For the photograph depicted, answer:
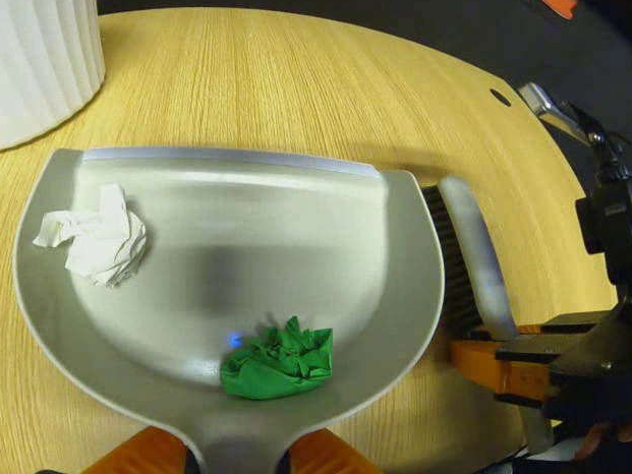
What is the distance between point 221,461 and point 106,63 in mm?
337

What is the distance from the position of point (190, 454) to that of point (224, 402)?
34mm

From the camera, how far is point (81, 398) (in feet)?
0.362

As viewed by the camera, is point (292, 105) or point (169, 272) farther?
point (292, 105)

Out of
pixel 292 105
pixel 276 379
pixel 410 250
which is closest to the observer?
pixel 276 379

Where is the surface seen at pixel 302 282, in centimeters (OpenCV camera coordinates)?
(-0.7, 2.6, 16.6)

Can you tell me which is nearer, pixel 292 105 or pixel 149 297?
pixel 149 297

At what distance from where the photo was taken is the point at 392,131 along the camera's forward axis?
0.265 m

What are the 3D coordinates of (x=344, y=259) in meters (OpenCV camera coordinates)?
(0.016, 0.014, 0.177)

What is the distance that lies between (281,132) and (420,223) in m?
0.120

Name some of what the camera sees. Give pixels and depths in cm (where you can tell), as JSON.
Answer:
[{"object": "crumpled white paper", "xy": [97, 237], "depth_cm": 12.9}, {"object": "crumpled green paper", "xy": [280, 362]}, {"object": "grey dustpan", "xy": [317, 239], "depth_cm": 17.7}, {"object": "white ribbed garbage bin", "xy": [1, 53]}, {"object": "wooden desktop", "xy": [235, 77], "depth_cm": 23.9}, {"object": "broom", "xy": [468, 249]}]

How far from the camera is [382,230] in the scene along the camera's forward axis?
0.624 feet

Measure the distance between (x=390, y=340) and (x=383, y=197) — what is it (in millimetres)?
95

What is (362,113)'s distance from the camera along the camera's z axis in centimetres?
26.4

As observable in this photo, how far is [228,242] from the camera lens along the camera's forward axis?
16.2 cm

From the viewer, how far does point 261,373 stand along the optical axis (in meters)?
0.122

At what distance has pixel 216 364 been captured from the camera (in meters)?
0.133

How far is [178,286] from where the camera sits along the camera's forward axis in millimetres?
145
